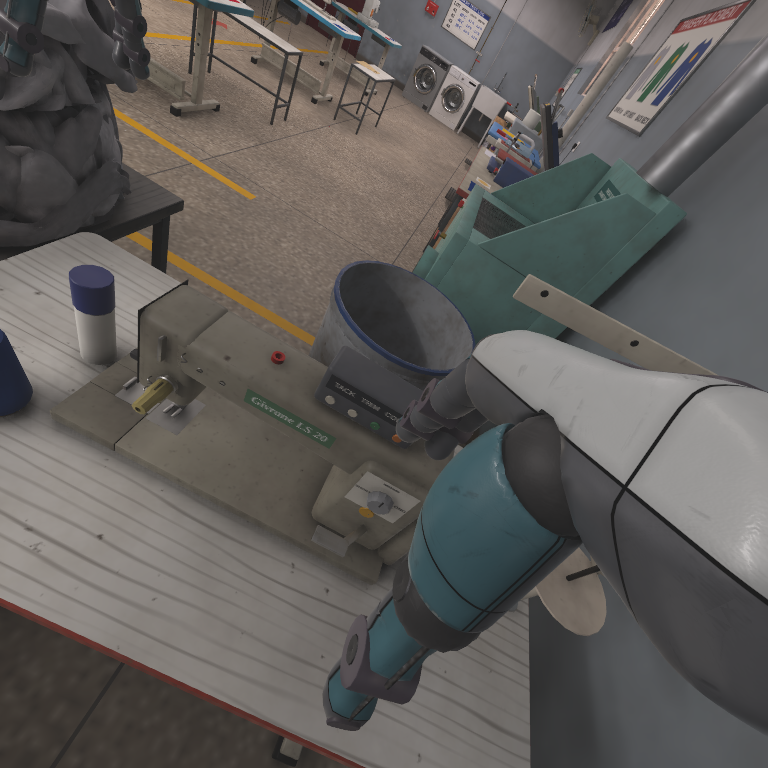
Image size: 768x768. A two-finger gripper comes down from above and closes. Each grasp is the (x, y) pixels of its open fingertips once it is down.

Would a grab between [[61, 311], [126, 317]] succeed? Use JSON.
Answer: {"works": false, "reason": "slips"}

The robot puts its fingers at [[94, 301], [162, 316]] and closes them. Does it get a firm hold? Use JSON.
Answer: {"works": false, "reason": "finger_hits_object"}

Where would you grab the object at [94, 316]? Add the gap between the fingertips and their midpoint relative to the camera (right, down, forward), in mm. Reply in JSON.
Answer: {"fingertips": [[60, 292], [123, 295]], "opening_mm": 69, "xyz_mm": [-407, -126, 528]}

